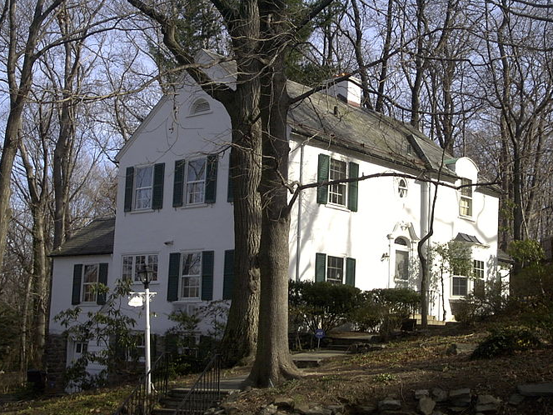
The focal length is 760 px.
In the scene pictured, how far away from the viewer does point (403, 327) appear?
1835cm

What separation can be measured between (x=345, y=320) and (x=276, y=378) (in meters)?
7.78

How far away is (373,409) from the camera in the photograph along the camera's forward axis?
368 inches

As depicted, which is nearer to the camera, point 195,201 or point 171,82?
point 171,82

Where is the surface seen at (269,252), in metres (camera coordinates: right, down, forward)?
(-0.11, 0.68, 11.60)

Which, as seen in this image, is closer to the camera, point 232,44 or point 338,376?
point 338,376

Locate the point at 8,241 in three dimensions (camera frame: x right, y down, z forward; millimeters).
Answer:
(-13553, 1707, 38331)

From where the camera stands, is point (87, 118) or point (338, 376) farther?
point (87, 118)

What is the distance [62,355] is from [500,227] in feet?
60.5

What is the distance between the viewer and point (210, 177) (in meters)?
20.3

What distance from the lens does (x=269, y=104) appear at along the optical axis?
12293 millimetres

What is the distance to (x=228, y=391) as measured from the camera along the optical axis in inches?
453

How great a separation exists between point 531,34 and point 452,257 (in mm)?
7109

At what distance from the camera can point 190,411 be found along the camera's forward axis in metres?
10.8

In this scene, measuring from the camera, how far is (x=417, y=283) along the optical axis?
23.1 m

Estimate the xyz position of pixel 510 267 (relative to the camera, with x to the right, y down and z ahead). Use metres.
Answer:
(8.82, 2.24, 28.35)

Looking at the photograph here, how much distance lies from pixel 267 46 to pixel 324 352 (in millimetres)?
7052

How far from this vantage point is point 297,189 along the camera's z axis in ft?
36.2

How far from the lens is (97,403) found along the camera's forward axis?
12409 millimetres

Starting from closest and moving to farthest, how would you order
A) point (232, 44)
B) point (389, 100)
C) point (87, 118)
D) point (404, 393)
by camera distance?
point (404, 393)
point (389, 100)
point (232, 44)
point (87, 118)

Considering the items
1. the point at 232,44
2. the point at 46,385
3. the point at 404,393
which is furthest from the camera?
the point at 46,385

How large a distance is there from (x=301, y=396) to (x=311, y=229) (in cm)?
1013

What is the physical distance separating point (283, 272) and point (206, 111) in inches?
402
